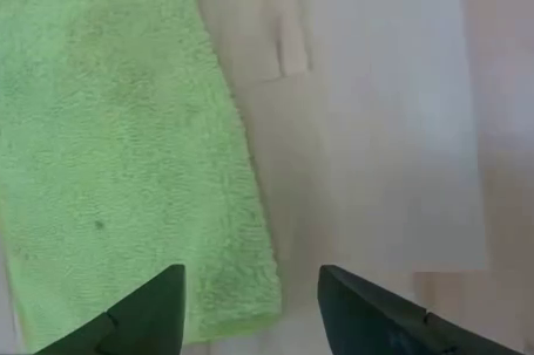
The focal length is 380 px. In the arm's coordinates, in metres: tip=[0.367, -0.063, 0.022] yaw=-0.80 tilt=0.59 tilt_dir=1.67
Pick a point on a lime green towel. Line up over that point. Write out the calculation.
Lime green towel: at (106, 123)
Where the gripper would land: (287, 265)
Gap right in the image: about -0.081 m
Gap up in the image: about 0.058 m
Image right, in the arm's axes = (cos(yaw), sin(yaw)) = (cos(-0.80), sin(-0.80)) = (0.697, -0.717)
Image up, in the arm's axes = (-sin(yaw), cos(yaw)) = (0.717, 0.697)
Move = gap right * image right + gap up * image up = -0.081 * (0.697, -0.717) + 0.058 * (0.717, 0.697) = (-0.015, 0.099) m
Goal = tip + move = (0.367, -0.063) + (-0.015, 0.099) = (0.352, 0.036) m
Length of the move = sqrt((-0.015)^2 + 0.099^2) = 0.100 m
Lined up before the move (within 0.02 m)? 0.100 >= 0.02, so no
